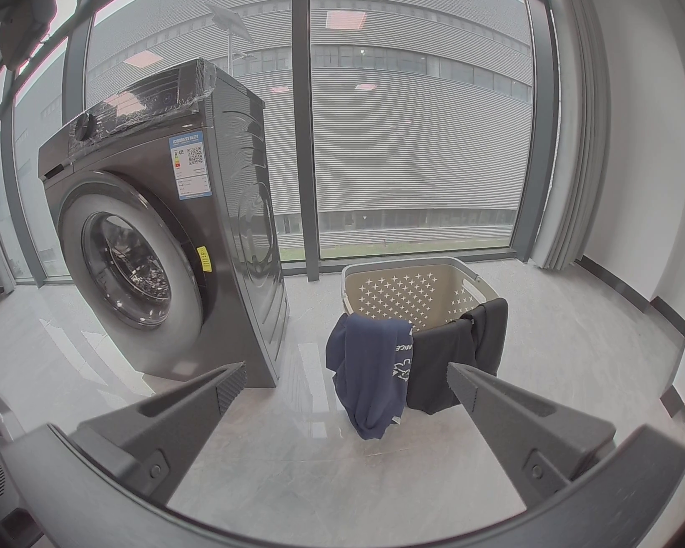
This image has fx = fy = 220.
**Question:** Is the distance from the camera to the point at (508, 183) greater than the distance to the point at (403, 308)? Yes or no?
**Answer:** Yes

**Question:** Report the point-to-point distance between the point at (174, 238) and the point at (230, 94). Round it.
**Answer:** Roughly 0.30 m

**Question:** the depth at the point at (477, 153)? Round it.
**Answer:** Roughly 1.04 m

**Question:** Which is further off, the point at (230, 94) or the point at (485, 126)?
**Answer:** The point at (485, 126)

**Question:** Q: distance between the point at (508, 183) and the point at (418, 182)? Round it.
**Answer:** Roughly 0.69 m

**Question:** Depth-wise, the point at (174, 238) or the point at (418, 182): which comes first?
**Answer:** The point at (174, 238)

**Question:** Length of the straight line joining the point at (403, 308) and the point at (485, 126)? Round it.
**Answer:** Roughly 1.18 m

